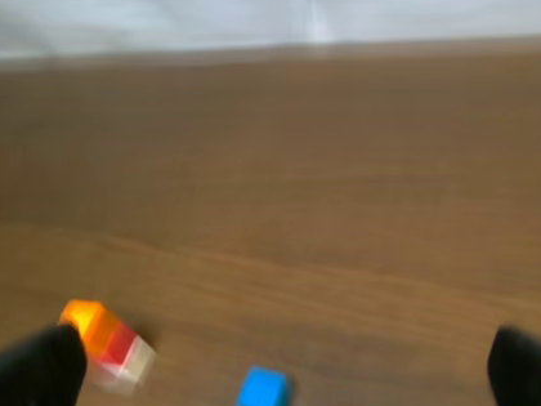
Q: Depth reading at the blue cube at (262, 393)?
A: approximately 272 mm
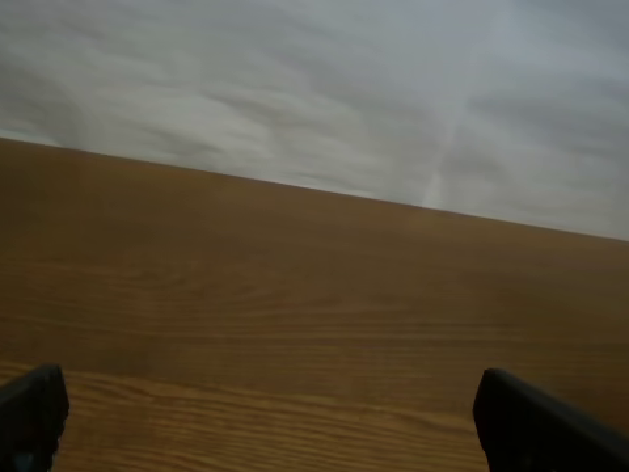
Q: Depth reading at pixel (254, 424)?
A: approximately 284 mm
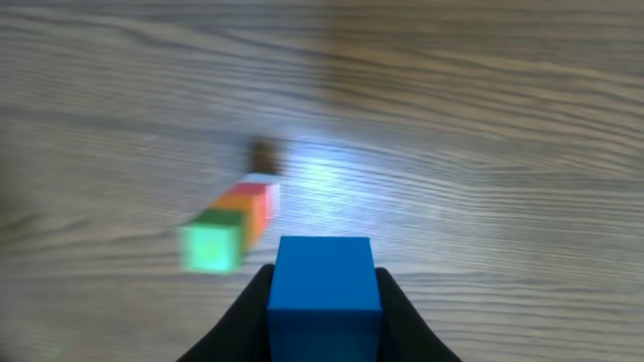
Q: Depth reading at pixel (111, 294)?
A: approximately 294 mm
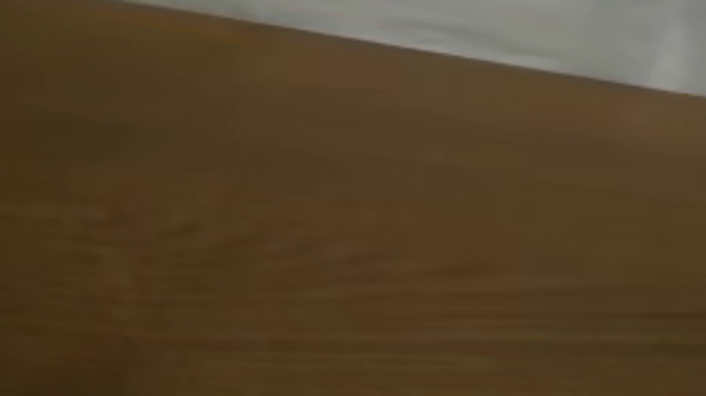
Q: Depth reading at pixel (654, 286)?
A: approximately 434 mm
